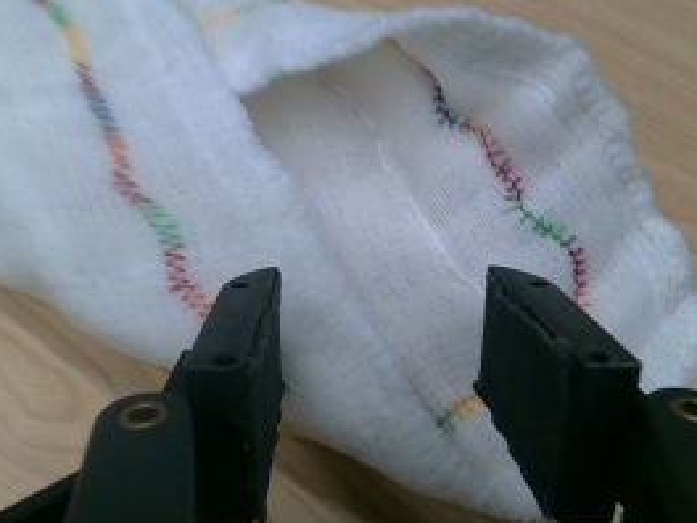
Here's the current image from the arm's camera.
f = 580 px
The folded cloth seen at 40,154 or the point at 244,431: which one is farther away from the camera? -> That would be the folded cloth seen at 40,154.
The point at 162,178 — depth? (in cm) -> I'd say 11.1 centimetres.
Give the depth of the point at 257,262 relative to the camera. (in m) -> Estimated at 0.104 metres.
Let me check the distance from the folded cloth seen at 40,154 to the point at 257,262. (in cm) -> That's roughly 5.2 centimetres.
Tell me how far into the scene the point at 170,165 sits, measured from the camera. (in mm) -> 111 millimetres.
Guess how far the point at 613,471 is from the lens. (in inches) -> Depth: 2.7 inches.
